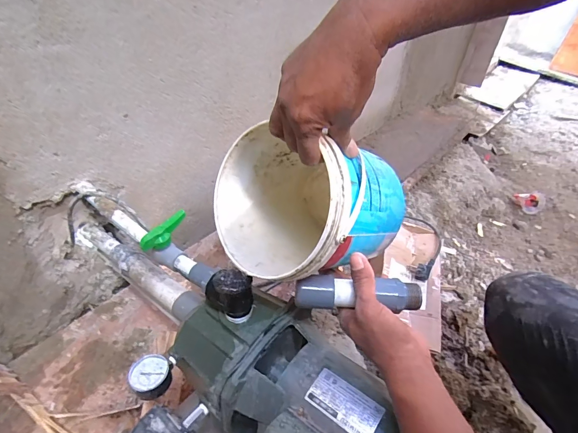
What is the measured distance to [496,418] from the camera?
0.635 metres

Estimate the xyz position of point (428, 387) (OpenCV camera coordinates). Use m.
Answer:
(0.131, 0.161, 0.319)

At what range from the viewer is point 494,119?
2.032 metres

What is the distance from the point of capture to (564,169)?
165.3 centimetres

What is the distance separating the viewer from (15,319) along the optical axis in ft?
2.085

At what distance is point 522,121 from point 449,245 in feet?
4.927

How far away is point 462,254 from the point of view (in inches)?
43.28

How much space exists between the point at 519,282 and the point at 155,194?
0.714 metres

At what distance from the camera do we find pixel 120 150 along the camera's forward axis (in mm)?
646

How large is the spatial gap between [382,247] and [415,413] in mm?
216

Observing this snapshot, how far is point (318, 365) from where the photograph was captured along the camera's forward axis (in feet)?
1.322

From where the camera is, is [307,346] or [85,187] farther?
[85,187]

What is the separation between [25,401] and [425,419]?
64.2cm

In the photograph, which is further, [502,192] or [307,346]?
[502,192]

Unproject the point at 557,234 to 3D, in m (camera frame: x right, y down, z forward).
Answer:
(0.981, 0.065, 1.240)

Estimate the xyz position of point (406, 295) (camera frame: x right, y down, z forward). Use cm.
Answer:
(13.7, 9.2, 39.5)

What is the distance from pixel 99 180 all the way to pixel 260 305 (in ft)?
1.369

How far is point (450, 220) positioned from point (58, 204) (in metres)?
1.136

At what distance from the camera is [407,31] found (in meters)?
0.268

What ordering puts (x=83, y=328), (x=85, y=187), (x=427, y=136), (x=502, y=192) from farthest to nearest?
(x=427, y=136) → (x=502, y=192) → (x=83, y=328) → (x=85, y=187)

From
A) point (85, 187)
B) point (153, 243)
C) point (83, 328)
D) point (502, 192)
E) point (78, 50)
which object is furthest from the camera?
point (502, 192)

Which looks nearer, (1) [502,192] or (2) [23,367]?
(2) [23,367]

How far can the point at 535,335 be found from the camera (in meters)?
0.506
